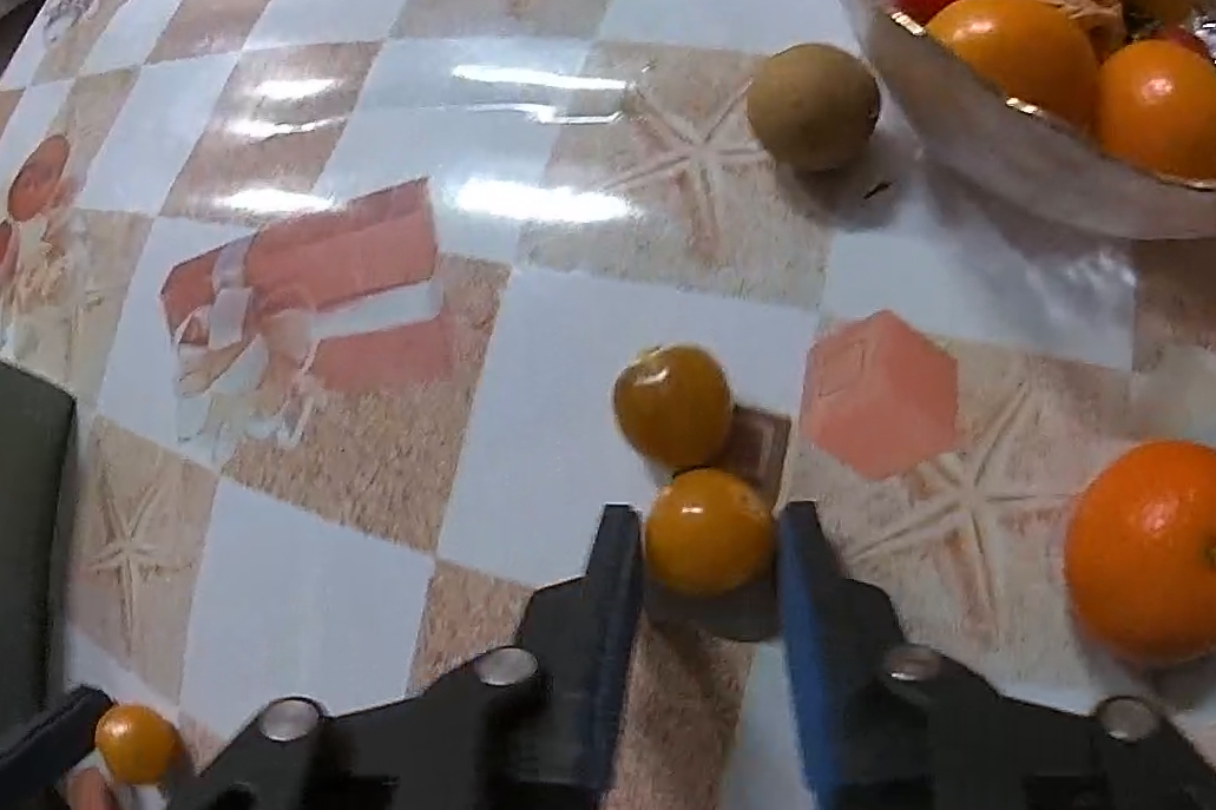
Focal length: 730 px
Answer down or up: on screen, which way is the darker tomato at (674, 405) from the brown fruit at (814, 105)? down
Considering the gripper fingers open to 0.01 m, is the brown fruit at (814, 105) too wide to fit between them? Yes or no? yes
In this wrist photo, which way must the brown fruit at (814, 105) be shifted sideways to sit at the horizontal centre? left
